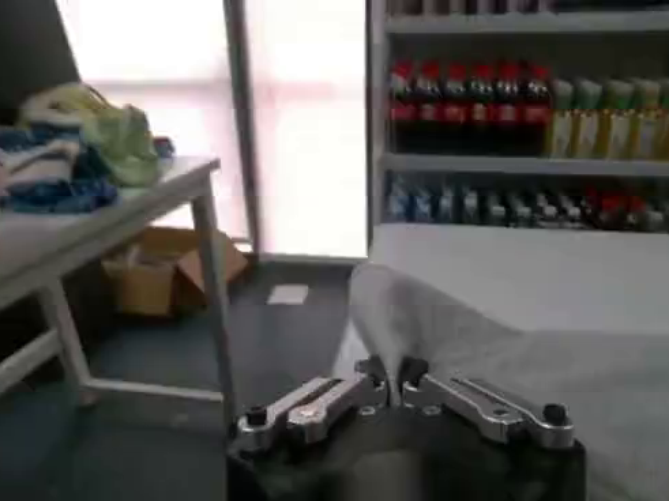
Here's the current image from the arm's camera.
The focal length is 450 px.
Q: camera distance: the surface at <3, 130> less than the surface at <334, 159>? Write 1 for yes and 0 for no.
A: 1
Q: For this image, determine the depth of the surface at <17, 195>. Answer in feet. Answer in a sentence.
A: Along the camera's viewing axis, the surface at <17, 195> is 2.3 ft out.
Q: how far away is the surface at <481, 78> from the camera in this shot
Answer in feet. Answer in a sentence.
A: The surface at <481, 78> is at a depth of 3.9 ft.
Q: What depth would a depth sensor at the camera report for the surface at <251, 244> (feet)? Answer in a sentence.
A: From where the picture was taken, the surface at <251, 244> is about 7.3 ft away.
